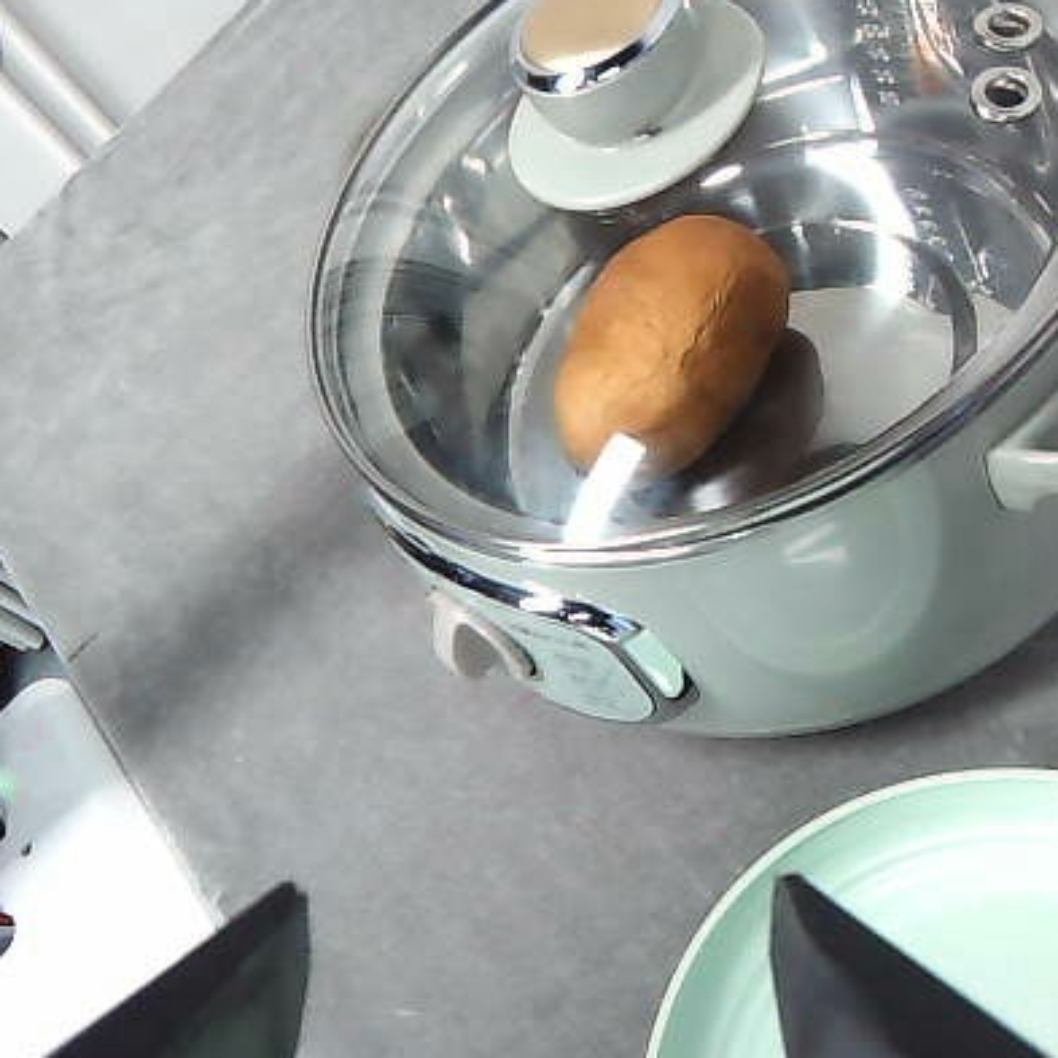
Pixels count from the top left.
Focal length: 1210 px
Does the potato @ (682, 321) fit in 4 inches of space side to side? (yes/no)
yes
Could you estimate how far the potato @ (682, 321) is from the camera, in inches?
Relative to the camera, the potato @ (682, 321) sits at a depth of 14.3 inches.
